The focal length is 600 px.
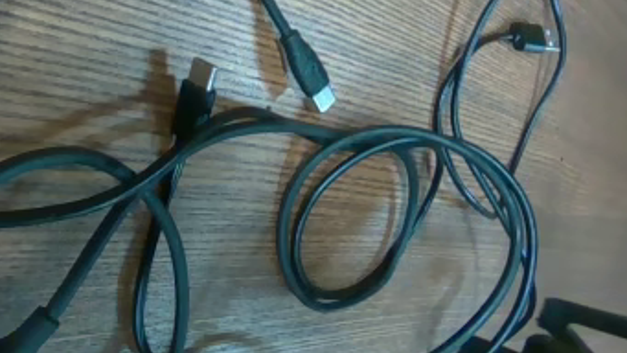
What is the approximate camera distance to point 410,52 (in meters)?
0.247

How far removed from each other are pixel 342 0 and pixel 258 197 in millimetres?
75

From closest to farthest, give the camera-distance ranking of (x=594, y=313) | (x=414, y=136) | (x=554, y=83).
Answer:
(x=414, y=136) < (x=594, y=313) < (x=554, y=83)

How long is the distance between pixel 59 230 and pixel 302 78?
0.088 meters

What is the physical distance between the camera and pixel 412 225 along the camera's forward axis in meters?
0.281

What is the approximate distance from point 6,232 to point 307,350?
14.6 centimetres

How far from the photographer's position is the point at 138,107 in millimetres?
159

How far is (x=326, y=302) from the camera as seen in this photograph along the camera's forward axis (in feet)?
0.815

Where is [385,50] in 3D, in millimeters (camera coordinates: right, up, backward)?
(27, 49, -234)

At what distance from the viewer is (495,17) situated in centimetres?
29.0

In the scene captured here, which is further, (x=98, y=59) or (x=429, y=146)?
(x=429, y=146)

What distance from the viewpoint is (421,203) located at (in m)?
0.287

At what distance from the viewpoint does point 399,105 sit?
0.828 ft

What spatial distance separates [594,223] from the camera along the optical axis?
1.619ft

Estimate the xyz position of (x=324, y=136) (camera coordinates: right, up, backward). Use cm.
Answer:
(0.3, 1.4, -21.8)

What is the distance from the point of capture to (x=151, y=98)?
0.162 meters

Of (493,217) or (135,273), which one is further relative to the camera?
(493,217)

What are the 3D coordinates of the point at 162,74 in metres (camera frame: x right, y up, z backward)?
(-0.042, 0.029, -0.162)

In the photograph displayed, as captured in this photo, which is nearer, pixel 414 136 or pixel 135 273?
pixel 135 273

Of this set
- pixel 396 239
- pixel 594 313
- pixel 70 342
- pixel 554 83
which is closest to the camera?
pixel 70 342

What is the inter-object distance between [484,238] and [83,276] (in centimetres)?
25.0

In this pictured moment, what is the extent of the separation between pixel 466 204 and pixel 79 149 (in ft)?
0.734

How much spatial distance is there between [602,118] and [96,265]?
1.254 ft
